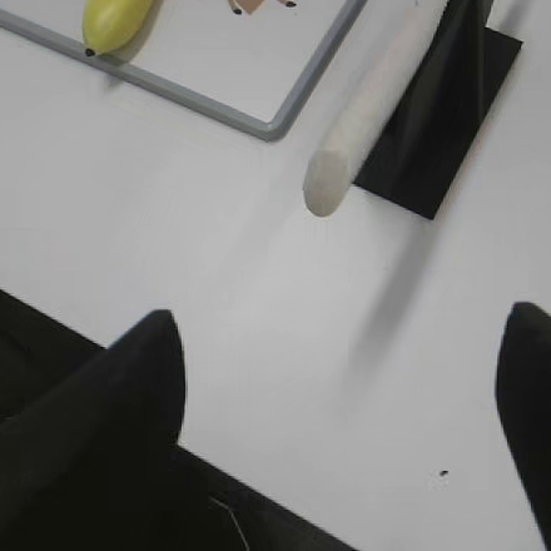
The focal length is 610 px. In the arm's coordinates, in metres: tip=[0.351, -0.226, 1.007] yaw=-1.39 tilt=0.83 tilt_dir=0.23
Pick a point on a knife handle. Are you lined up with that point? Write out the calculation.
Knife handle: at (378, 95)
Going straight down, the gripper lands at: (359, 441)
Error right in the image ≈ 0.012 m
Error up in the image ≈ 0.123 m
Image right, in the arm's axes = (cos(yaw), sin(yaw)) = (cos(-1.39), sin(-1.39)) = (0.180, -0.984)
Image up, in the arm's axes = (-sin(yaw), cos(yaw)) = (0.984, 0.180)
Move = error right × image right + error up × image up = 0.012 × (0.180, -0.984) + 0.123 × (0.984, 0.180) = (0.123, 0.010) m
Target = tip + move = (0.351, -0.226) + (0.123, 0.010) = (0.474, -0.216) m
Distance to move = √(0.123² + 0.010²) = 0.123 m
Lined up (within 0.02 m)? 0.123 ≥ 0.02, so no
